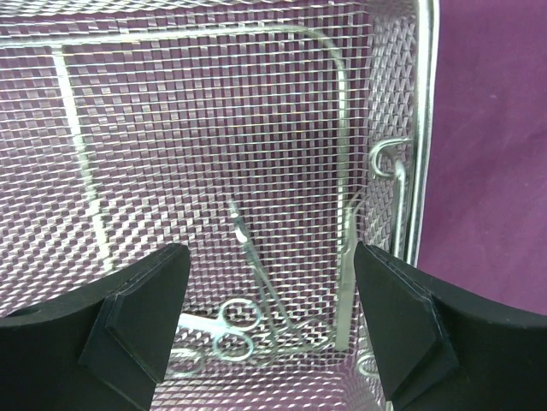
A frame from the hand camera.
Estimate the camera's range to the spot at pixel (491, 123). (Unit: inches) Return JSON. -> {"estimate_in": 7.5}
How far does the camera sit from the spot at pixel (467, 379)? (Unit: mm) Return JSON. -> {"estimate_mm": 63}
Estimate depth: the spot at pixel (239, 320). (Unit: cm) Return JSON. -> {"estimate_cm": 23.5}
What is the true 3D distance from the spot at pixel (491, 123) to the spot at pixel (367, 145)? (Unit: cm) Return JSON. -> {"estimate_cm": 7.2}
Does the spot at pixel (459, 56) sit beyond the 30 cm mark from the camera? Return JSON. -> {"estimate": false}
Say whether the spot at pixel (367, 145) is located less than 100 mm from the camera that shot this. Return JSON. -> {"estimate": false}
